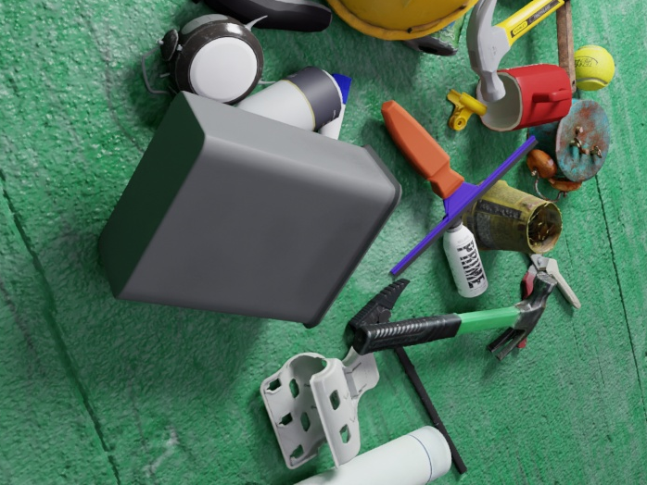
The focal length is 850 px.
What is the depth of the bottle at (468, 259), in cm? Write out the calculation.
Endpoints: (454, 224), (477, 297)
True size ≈ 9.9 cm
Size in pixels = √((477 - 454)² + (297 - 224)²) = 77 px
Depth = focal length · true size / size in pixels = 850 · 9.9 / 77 = 109.3 cm
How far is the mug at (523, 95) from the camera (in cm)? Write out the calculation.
Endpoints: (479, 101), (571, 85)
True size ≈ 12.2 cm
Size in pixels = √((571 - 479)² + (101 - 85)²) = 93 px
Depth = focal length · true size / size in pixels = 850 · 12.2 / 93 = 111.5 cm
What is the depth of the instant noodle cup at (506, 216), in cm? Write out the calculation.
Endpoints: (463, 216), (562, 216)
True size ≈ 12.9 cm
Size in pixels = 562 - 463 = 99 px
Depth = focal length · true size / size in pixels = 850 · 12.9 / 99 = 110.8 cm
